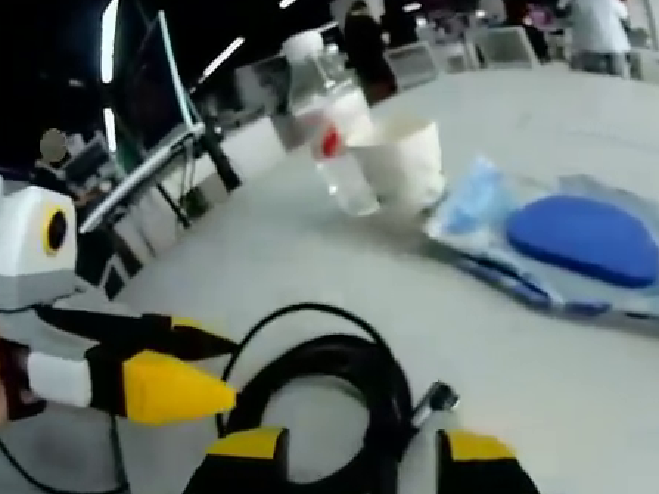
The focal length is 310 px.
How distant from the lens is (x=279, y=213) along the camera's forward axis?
15.44 inches

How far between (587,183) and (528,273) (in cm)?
11.2

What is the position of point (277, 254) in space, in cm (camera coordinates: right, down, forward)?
(-5.1, 0.7, 30.4)

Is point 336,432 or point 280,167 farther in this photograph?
point 280,167

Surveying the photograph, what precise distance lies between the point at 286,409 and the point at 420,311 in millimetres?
96

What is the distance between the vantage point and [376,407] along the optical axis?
0.121 m

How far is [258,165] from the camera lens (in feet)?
6.152

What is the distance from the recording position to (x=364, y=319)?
18.8cm

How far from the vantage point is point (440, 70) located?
2.300 metres

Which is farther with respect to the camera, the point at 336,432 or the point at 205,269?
the point at 205,269

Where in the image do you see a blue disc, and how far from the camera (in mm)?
[587,241], 143 mm

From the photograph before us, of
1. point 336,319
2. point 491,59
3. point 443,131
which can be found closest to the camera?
point 336,319

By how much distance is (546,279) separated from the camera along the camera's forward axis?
5.69 inches

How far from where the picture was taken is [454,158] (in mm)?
328

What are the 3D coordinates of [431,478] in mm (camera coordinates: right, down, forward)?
(41, 94, 97)

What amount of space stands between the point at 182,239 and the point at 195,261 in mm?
150

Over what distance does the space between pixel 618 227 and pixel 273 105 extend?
4.930m

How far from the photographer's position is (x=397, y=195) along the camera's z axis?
0.712 ft
